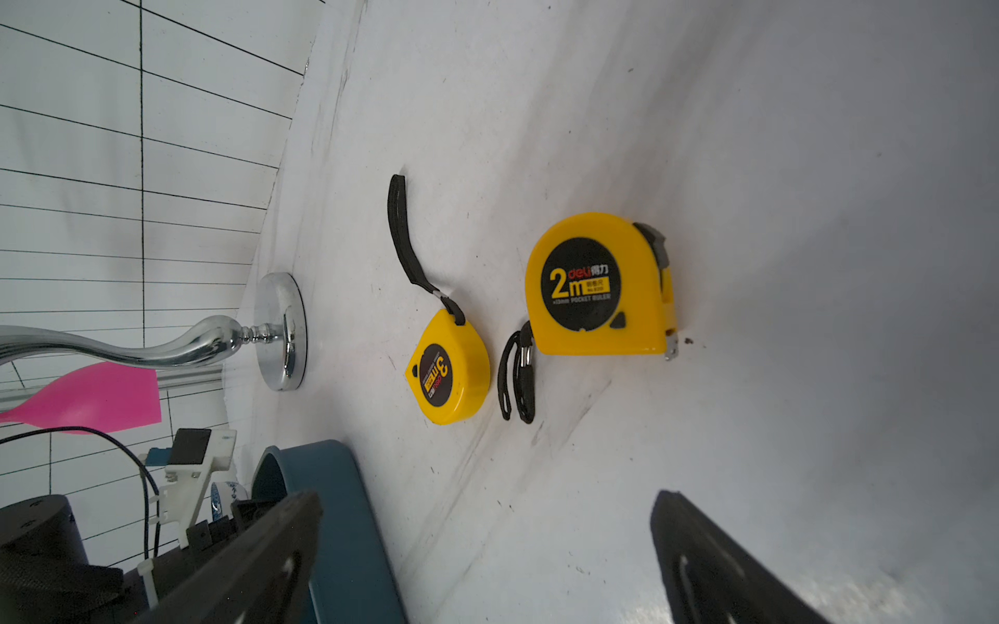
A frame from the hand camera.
Query: Which is in closer range of the fingertips, the tape measure near (x=449, y=362) or the black strap near (x=397, y=187)?
Result: tape measure
